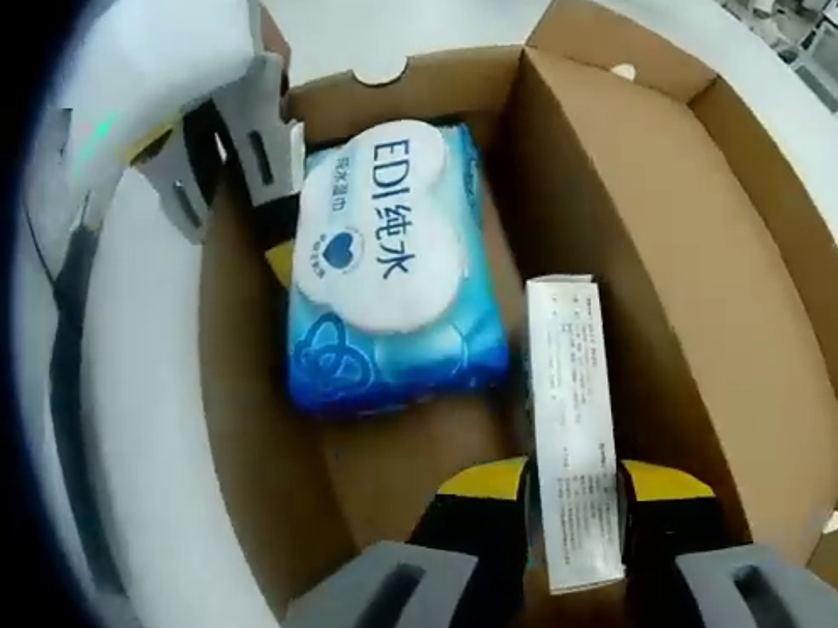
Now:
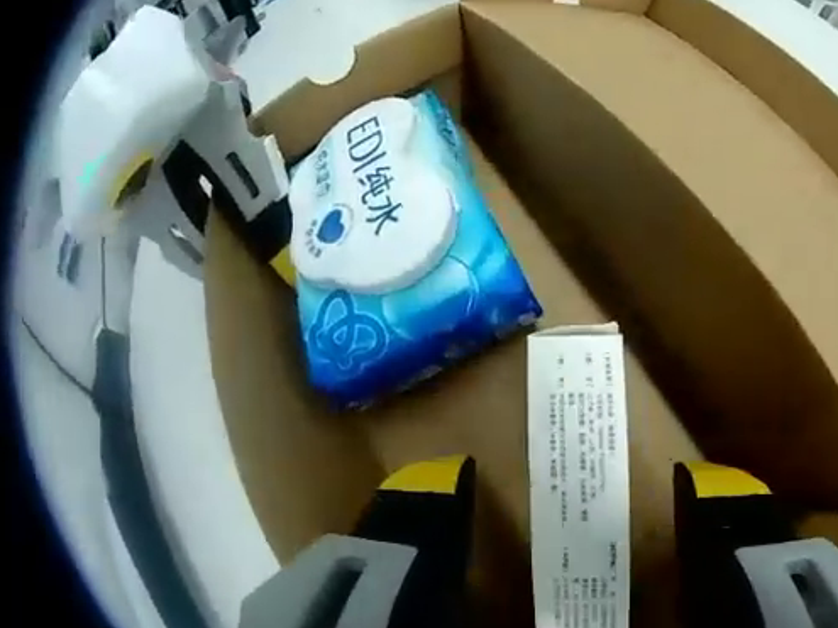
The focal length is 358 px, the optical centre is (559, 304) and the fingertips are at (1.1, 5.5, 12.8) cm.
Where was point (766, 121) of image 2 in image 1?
[757, 236]
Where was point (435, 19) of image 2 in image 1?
[495, 57]
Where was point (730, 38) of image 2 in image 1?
[758, 153]
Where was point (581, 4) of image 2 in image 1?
[635, 79]
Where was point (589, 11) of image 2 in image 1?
[640, 88]
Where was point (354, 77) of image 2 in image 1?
[397, 86]
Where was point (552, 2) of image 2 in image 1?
[609, 71]
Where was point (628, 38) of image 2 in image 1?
[666, 130]
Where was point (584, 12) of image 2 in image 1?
[635, 89]
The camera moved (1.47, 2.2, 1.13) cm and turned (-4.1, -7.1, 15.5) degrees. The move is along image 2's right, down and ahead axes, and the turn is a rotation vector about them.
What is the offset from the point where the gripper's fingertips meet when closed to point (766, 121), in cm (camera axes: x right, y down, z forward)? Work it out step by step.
In image 1: (757, 236)
Lens distortion: too large to triangulate
Estimated depth ≈ 14.7 cm
Right of the camera ≈ 10.8 cm
Down from the camera ≈ -9.7 cm
Offset = (right, down, depth) − fingertips = (10.8, -9.7, 14.7) − (1.1, 5.5, 12.8) = (9.7, -15.2, 1.9) cm
If I closed now, would that point be between the fingertips? no
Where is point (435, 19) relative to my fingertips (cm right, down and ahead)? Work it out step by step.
In image 1: (495, 57)
Lens distortion: too large to triangulate
Estimated depth ≈ 13.4 cm
Right of the camera ≈ -6.5 cm
Down from the camera ≈ -15.0 cm
Offset = (right, down, depth) − fingertips = (-6.5, -15.0, 13.4) − (1.1, 5.5, 12.8) = (-7.6, -20.5, 0.6) cm
If I closed now, would that point be between the fingertips? no
